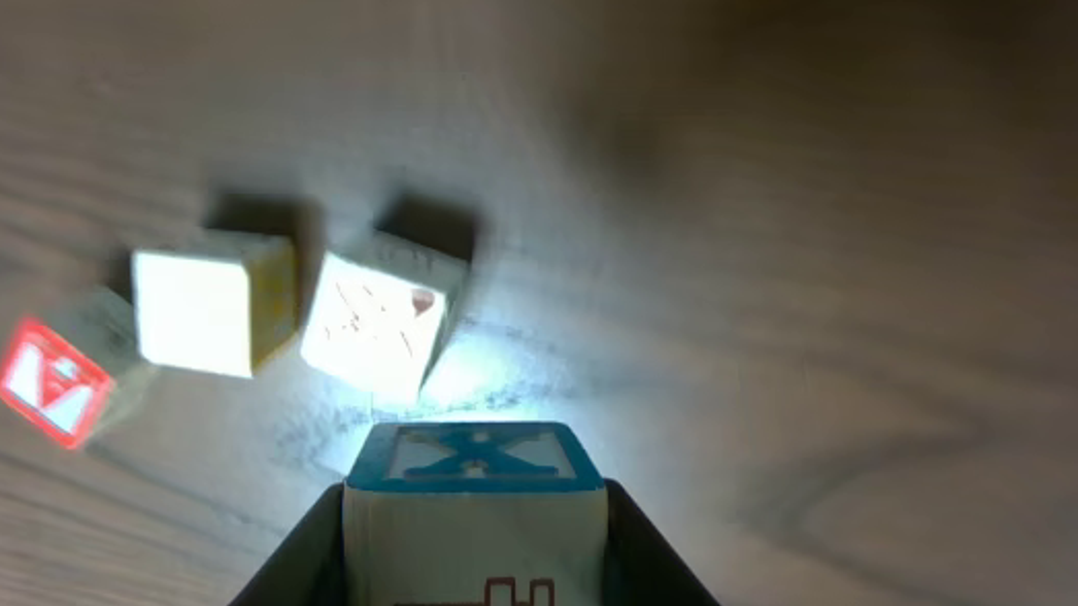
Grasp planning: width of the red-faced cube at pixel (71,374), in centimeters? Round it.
about 4 centimeters
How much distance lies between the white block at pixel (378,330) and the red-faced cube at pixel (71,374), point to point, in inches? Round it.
about 4 inches
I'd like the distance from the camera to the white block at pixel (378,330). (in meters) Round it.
about 0.16 meters
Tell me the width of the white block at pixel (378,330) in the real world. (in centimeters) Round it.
about 3 centimeters
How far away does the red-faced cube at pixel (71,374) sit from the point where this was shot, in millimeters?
about 181 millimeters
